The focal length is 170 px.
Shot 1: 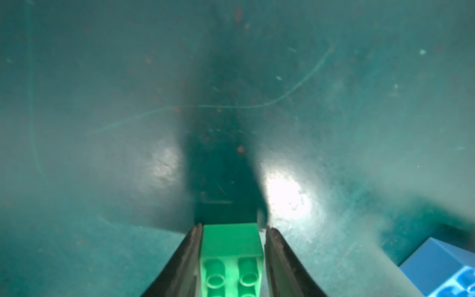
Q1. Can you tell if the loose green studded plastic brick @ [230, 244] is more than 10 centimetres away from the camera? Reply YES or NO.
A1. NO

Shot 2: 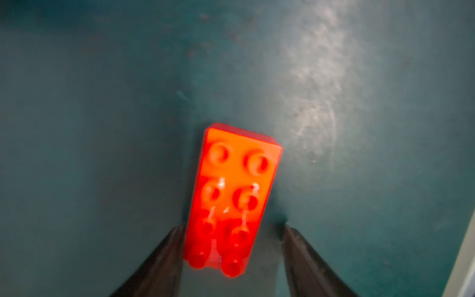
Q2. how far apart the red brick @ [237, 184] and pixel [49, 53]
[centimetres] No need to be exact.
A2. 10

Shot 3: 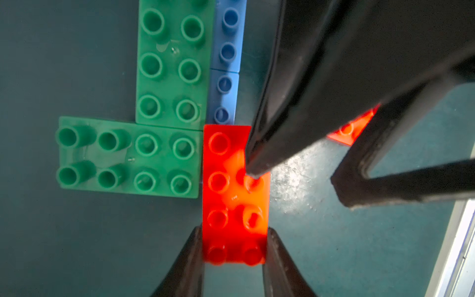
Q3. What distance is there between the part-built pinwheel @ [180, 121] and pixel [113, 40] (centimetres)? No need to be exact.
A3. 7

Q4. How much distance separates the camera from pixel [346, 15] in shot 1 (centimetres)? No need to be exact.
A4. 6

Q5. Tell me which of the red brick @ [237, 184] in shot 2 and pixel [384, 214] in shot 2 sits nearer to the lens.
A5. red brick @ [237, 184] in shot 2

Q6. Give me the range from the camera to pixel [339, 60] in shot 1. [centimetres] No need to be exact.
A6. 7

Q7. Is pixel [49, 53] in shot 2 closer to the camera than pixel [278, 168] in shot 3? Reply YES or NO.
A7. YES

